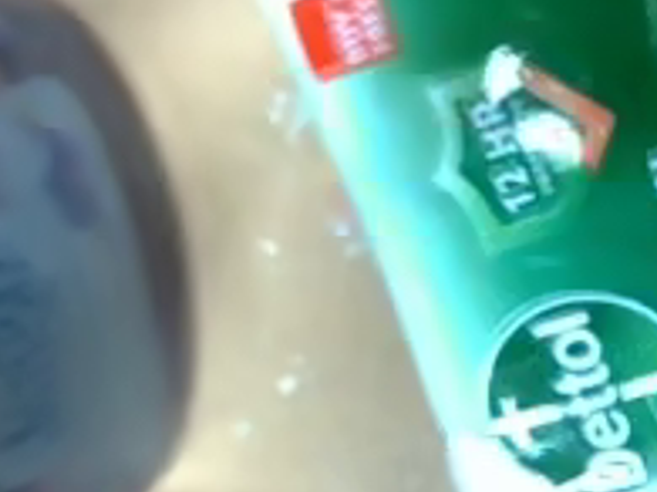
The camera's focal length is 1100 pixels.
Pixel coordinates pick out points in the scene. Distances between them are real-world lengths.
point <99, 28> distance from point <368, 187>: 0.057 metres.
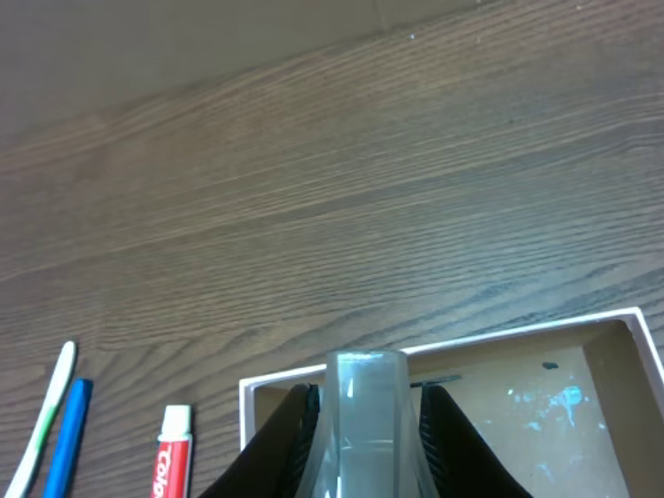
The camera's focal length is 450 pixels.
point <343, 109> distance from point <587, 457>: 0.313 metres.
